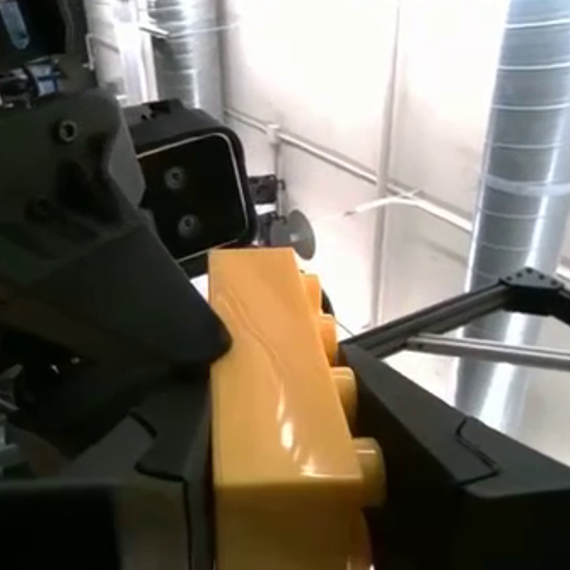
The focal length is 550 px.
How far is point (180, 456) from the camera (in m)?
0.064
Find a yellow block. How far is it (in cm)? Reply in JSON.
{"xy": [294, 494], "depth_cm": 7.0}
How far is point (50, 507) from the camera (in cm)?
3.5
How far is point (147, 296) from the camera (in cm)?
10.1
